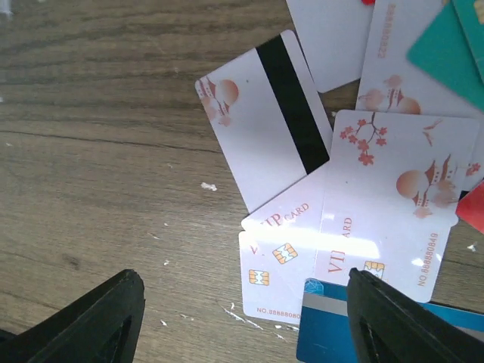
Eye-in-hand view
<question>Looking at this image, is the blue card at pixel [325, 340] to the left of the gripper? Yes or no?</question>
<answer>No</answer>
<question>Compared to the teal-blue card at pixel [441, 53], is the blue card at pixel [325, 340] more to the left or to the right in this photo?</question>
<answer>Left</answer>
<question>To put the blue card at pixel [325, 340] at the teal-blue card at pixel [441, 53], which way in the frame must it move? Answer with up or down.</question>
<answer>Up</answer>
